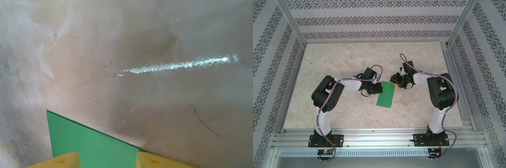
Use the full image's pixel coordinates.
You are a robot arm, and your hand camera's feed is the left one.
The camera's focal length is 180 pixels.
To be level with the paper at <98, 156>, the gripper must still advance 1.3 centimetres.
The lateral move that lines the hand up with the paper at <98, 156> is 0.6 centimetres left.
